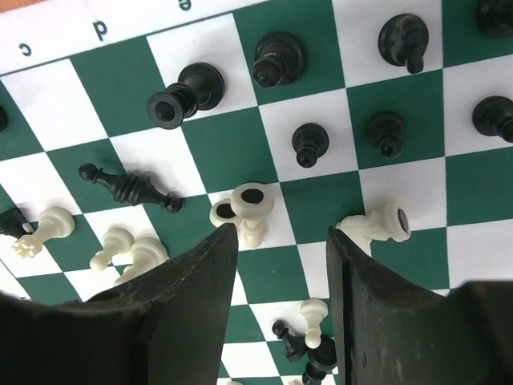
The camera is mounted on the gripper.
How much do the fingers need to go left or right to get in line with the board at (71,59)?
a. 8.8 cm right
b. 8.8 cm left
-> b.
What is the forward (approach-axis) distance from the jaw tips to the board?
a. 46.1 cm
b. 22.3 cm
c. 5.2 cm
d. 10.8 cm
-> c.
